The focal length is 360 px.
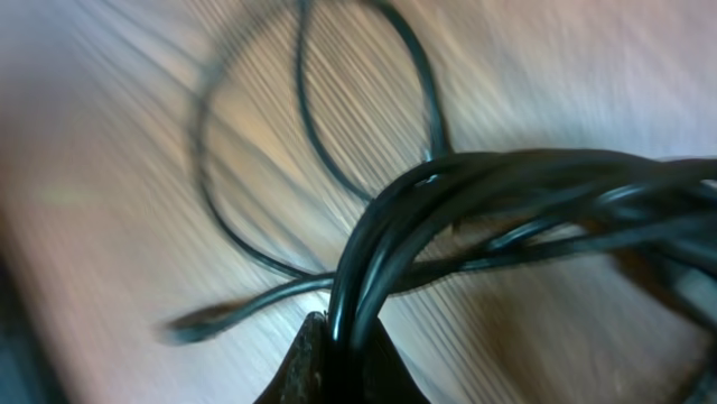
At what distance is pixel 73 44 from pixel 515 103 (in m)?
0.253

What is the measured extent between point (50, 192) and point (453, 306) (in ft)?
0.829

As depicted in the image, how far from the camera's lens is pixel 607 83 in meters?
0.116

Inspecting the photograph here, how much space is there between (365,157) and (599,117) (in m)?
0.082

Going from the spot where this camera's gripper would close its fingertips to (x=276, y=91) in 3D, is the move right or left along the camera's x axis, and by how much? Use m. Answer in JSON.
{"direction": "left", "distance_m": 0.035}

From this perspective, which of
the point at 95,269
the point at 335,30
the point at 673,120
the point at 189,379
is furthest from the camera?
the point at 95,269

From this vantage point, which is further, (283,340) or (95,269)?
(95,269)

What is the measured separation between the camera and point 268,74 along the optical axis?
16.5 cm

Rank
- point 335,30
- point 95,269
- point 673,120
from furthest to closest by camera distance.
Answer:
point 95,269 → point 335,30 → point 673,120

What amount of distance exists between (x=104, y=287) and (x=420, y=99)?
20.6 cm

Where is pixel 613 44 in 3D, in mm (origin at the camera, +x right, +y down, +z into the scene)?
(83, -50, 115)

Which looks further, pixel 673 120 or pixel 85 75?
pixel 85 75

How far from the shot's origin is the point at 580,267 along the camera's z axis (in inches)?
4.71

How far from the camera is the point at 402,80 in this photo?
0.142 metres

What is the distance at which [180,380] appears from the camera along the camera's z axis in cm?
18.8

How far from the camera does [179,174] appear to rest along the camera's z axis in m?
0.187

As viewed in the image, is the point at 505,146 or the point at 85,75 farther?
the point at 85,75

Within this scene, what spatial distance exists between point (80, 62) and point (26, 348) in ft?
0.605

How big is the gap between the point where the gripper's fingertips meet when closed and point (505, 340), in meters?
0.065

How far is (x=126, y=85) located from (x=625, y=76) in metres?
0.233

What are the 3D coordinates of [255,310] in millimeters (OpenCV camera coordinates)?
(-46, 51, 169)

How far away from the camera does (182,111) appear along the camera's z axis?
0.610ft

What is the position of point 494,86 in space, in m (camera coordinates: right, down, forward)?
(0.050, -0.040, 0.129)

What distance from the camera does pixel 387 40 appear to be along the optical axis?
0.473 ft

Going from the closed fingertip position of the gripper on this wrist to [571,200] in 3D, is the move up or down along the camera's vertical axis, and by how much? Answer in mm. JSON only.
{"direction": "up", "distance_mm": 35}

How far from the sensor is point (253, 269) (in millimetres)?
170

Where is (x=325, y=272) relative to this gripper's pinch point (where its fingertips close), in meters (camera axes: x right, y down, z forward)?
(-0.012, -0.004, 0.060)
